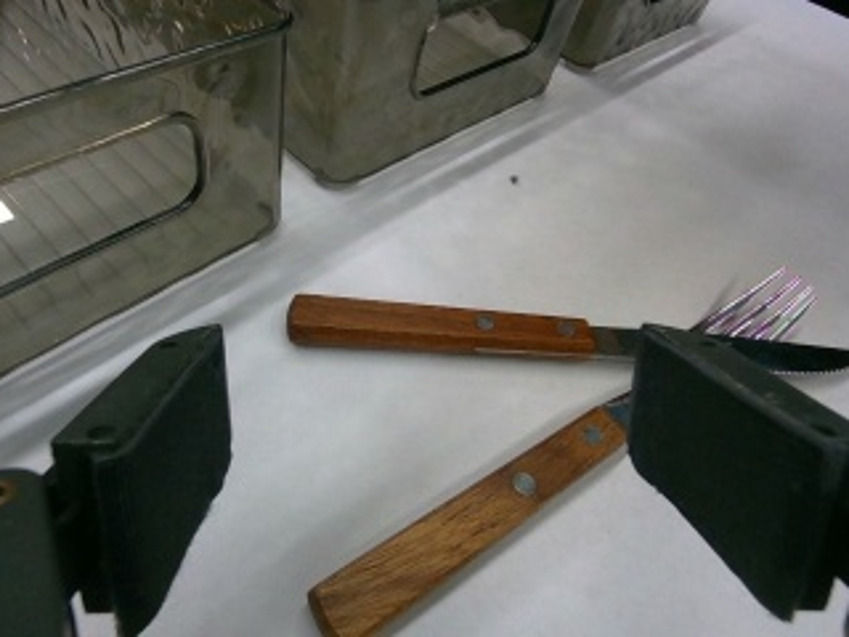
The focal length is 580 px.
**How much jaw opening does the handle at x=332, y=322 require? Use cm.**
1.5 cm

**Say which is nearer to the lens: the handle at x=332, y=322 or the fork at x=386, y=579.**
the fork

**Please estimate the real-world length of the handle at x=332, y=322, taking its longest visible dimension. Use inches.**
3.9 in

